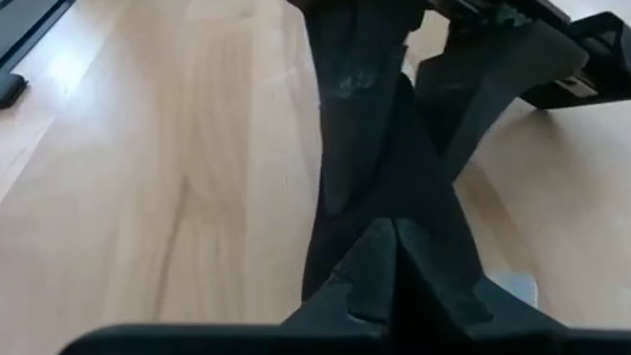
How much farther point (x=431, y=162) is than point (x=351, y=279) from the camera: 6 centimetres.
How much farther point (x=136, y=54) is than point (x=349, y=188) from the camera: 13 centimetres.
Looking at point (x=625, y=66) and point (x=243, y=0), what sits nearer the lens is point (x=625, y=66).
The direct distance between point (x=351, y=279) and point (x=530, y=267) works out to 9 centimetres.
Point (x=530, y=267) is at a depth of 13 centimetres.
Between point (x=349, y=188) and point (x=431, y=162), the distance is 3 centimetres.
